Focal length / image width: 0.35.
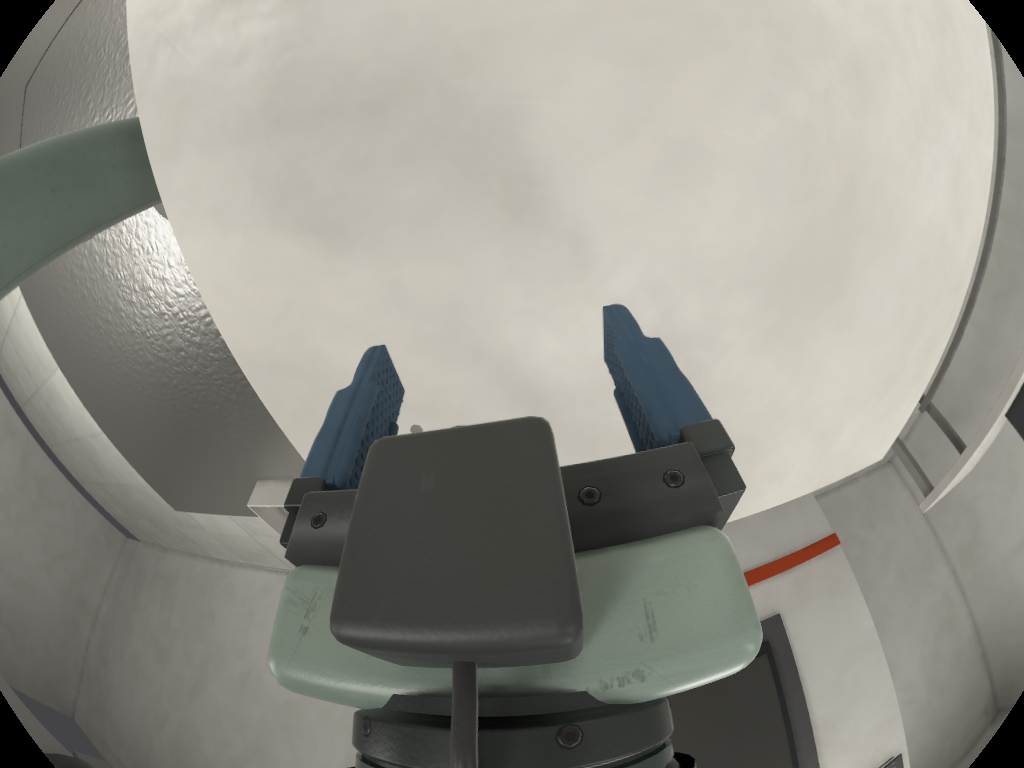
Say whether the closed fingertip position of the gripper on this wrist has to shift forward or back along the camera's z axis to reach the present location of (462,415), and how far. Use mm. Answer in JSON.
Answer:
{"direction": "forward", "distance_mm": 109}

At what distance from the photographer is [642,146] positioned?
15.4 centimetres

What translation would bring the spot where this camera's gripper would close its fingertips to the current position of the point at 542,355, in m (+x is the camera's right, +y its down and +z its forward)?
(0.027, -0.004, 0.079)

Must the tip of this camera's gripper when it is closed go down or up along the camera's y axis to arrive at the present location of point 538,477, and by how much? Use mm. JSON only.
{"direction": "down", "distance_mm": 27}

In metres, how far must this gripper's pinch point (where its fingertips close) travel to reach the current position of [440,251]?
0.075

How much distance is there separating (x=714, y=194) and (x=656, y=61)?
0.085 metres

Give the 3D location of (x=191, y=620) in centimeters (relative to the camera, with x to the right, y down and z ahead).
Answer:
(-313.5, 231.3, 194.7)

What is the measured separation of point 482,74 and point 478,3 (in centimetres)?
4.2

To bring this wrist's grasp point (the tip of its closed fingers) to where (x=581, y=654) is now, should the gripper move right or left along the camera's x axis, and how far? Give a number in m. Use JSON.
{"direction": "right", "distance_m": 0.017}

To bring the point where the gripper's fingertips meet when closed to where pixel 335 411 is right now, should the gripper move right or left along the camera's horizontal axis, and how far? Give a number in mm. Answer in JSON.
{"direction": "left", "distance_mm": 56}

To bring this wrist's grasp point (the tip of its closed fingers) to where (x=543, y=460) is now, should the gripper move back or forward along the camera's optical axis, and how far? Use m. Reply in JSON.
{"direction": "back", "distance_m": 0.108}

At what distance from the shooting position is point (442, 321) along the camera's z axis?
217mm

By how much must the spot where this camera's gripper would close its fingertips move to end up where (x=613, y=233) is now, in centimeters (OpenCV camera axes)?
(6.4, -7.0, 2.9)

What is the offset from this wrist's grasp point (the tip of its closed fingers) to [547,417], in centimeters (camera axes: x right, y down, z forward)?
(3.4, 4.0, 11.5)

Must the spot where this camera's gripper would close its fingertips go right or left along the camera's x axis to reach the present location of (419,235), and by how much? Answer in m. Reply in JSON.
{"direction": "left", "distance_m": 0.044}

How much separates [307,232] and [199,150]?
101 mm

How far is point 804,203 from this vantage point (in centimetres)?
16.5

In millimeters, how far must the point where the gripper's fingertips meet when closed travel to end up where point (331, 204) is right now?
126

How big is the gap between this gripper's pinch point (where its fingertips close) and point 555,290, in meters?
0.072

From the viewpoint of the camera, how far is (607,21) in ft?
0.358
